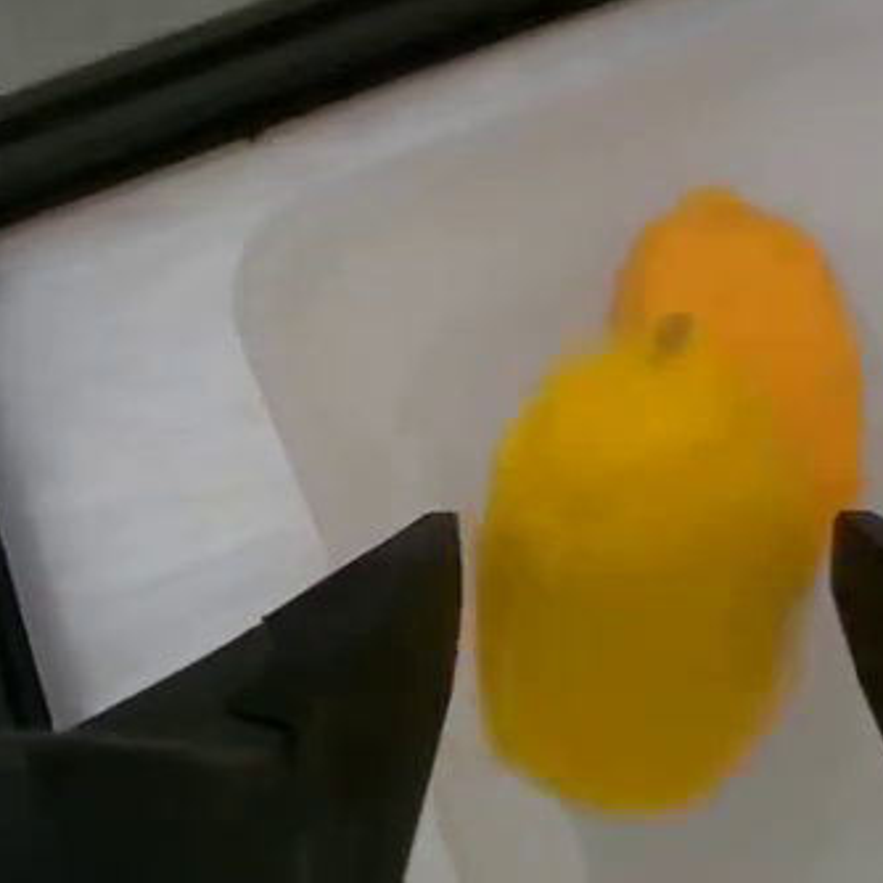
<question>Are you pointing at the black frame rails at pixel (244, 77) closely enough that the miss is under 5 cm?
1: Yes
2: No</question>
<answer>2: No</answer>
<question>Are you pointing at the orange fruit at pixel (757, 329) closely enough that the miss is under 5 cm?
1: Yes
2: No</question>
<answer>1: Yes</answer>
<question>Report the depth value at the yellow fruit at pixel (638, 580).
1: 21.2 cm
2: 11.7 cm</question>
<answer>2: 11.7 cm</answer>
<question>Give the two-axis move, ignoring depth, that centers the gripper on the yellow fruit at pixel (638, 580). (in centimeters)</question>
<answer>0.0 cm left / 0.6 cm down.</answer>
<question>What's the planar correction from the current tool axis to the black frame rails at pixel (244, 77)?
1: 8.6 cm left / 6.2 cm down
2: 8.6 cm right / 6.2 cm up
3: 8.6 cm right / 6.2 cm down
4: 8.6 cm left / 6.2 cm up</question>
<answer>4: 8.6 cm left / 6.2 cm up</answer>
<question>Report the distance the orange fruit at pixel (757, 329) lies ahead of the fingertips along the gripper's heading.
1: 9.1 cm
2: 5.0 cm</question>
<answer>2: 5.0 cm</answer>
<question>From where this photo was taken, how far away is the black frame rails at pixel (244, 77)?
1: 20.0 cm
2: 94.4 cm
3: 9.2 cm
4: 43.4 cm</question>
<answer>1: 20.0 cm</answer>
